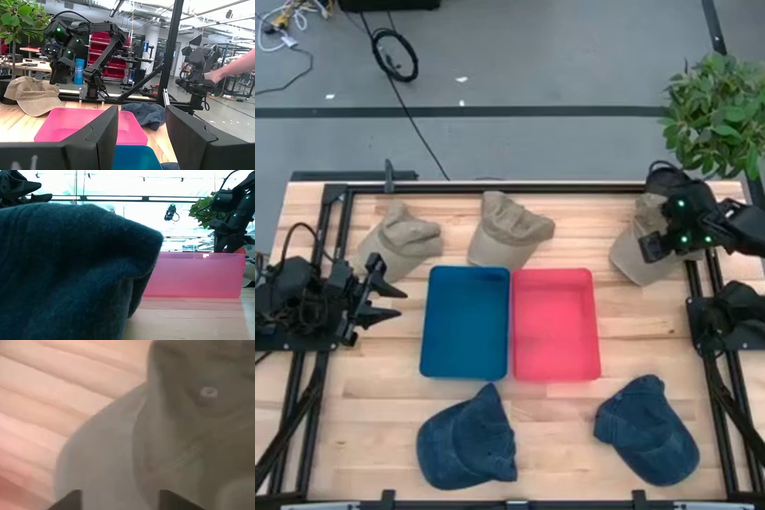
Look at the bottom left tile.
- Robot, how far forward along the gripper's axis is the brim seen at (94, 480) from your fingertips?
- 9.9 centimeters.
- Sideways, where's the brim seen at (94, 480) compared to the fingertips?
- 1.6 centimeters left.
